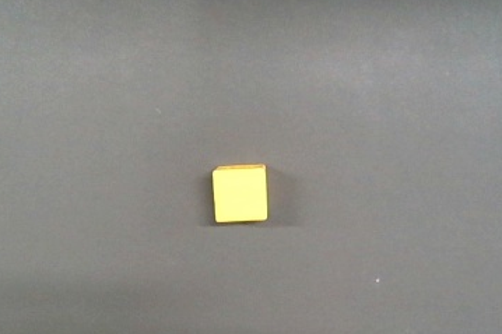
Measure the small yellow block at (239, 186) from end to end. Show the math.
Real span ≈ 5.2 cm
Edges: (239, 165), (241, 220)
Span in pixels = √((241 - 239)² + (220 - 165)²) = 55 px
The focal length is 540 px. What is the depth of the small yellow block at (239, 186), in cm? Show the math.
Distance from the camera = focal length · real span / span in pixels = 540 · 5.2 / 55 = 51.1 cm
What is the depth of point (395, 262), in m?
0.57
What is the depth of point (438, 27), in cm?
52.5
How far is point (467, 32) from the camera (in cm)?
52.5
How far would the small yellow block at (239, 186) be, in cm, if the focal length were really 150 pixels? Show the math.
Distance from the camera = focal length · real span / span in pixels = 150 · 5.2 / 55 = 14.2 cm
